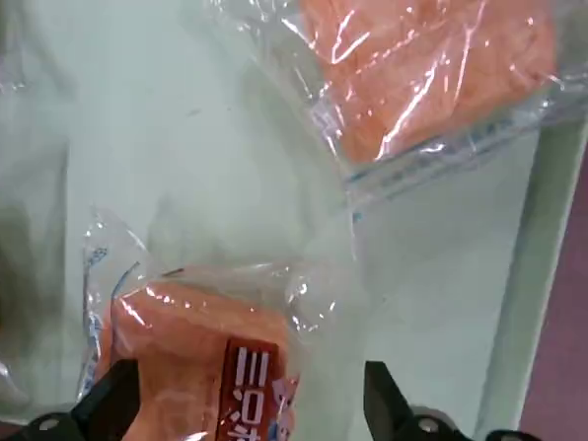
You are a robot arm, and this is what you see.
The distance from the camera to the red label at column 247, row 409 comes out to 5.4 in.
The planar move that aligns the end effector with the red label at column 247, row 409 is 0.0 in to the left and 0.3 in down.
